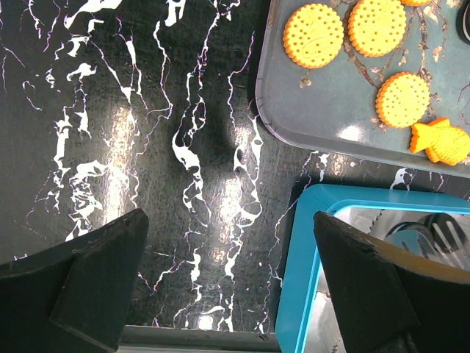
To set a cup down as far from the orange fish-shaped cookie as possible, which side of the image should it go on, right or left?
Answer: left
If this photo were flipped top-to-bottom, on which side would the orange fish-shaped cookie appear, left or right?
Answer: right
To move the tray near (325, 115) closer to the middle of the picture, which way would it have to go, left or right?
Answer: left
